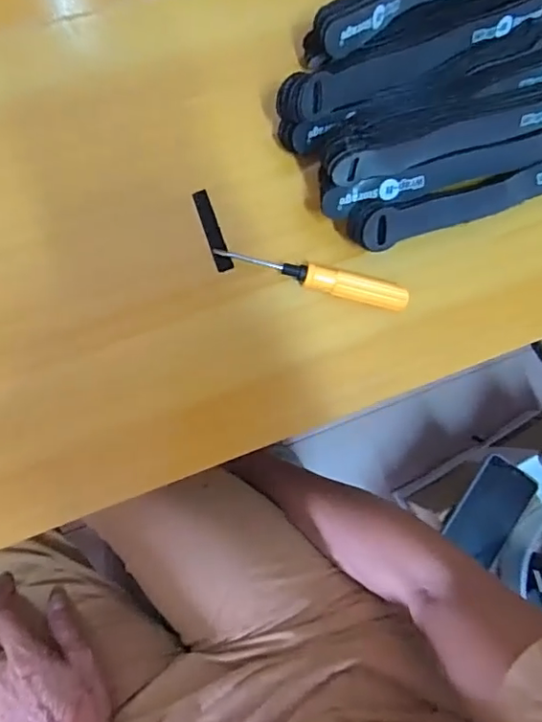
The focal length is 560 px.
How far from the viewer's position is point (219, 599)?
0.436 m

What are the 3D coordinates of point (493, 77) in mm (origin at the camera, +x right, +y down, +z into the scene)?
(143, -182, 356)

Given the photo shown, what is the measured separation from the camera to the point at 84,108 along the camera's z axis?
0.341 m

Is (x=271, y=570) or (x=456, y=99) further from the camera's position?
(x=271, y=570)

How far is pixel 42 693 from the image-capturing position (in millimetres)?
397

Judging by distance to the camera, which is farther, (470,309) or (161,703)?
(161,703)

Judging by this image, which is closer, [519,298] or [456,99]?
[456,99]

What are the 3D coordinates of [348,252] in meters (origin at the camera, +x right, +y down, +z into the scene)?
(0.050, -0.071, 0.362)

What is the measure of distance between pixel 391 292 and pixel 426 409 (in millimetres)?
579

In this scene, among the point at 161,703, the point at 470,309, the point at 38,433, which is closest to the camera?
the point at 38,433

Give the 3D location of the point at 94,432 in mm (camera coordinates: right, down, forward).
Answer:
(-110, 44, 346)

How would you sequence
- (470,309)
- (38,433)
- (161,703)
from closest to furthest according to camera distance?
(38,433) → (470,309) → (161,703)

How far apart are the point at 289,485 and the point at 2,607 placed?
0.240 m

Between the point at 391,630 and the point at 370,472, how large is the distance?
478 millimetres

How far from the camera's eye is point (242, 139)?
36.4 cm

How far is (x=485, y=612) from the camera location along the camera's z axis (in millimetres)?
306

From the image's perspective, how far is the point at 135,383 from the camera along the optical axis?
352 mm

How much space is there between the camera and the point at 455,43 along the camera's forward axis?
0.361 metres

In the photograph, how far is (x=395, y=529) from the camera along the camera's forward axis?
0.400 metres

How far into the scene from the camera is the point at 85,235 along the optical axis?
34.1 cm

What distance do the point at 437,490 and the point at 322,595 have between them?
1.512 ft

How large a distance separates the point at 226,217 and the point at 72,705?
35.8 centimetres

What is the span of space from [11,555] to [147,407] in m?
0.220
